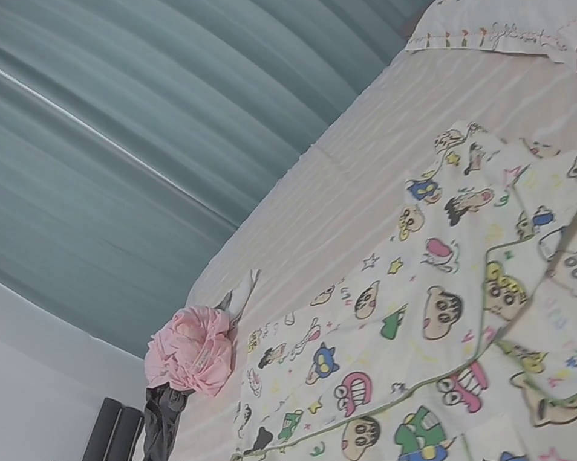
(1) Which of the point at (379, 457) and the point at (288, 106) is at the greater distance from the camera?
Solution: The point at (288, 106).
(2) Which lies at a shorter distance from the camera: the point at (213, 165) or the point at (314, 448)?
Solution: The point at (314, 448).
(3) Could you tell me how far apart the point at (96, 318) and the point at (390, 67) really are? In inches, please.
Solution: About 100.9 inches.
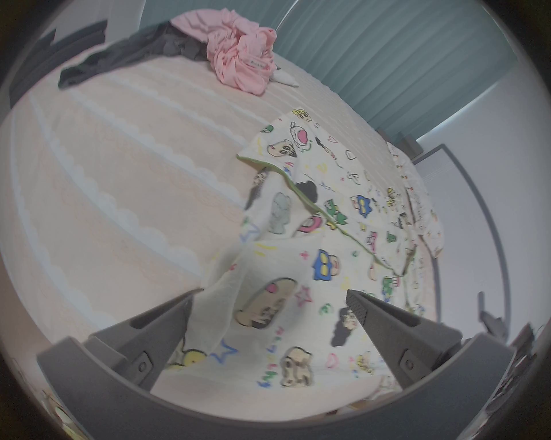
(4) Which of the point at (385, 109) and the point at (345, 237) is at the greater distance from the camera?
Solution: The point at (385, 109).
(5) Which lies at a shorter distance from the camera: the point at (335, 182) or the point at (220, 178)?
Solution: The point at (220, 178).
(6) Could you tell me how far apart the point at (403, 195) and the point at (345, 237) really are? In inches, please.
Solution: About 24.2 inches.
